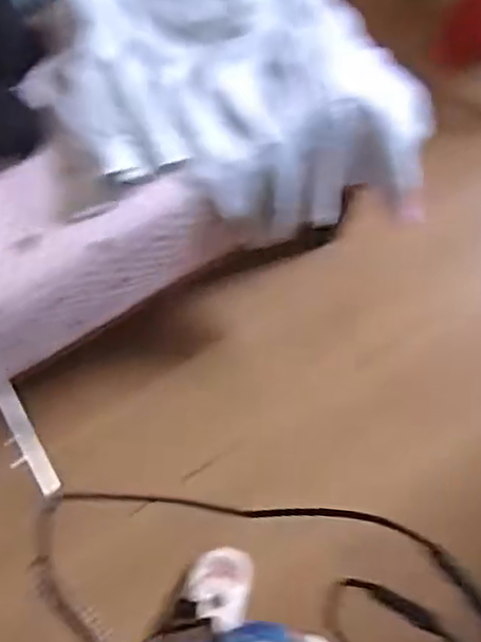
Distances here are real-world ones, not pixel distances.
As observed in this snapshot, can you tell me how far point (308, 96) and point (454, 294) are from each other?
37.69 inches

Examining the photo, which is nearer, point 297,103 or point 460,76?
point 297,103

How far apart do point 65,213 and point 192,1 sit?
32.8 cm

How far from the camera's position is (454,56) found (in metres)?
1.556

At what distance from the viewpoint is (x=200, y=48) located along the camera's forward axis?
854 mm

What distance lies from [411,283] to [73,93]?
108.3 centimetres

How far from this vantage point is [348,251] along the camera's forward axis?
152.7cm

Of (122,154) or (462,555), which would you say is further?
(462,555)

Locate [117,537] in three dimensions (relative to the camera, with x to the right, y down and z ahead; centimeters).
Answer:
(-25.1, 44.1, 142.8)

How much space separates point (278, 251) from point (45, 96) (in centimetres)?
74.2

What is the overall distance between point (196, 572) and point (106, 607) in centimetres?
29.4

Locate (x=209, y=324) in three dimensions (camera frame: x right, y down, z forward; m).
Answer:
(-0.070, 0.006, 1.568)

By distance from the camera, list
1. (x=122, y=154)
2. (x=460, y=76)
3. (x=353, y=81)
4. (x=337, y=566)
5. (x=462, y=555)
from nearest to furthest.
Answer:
(x=122, y=154)
(x=353, y=81)
(x=337, y=566)
(x=460, y=76)
(x=462, y=555)

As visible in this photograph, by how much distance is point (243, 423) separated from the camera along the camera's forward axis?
63.96 inches

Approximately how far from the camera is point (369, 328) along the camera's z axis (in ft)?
5.291

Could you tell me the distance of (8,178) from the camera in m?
0.839

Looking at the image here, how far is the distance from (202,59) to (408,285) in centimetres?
100.2

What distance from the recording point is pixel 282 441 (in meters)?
1.652

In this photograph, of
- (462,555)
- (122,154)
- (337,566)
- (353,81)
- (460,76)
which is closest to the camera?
(122,154)

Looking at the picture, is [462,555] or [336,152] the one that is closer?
[336,152]

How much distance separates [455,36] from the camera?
1534 mm

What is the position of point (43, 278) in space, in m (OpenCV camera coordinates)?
(-0.237, -0.051, 0.818)

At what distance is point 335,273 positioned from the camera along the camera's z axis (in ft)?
5.099
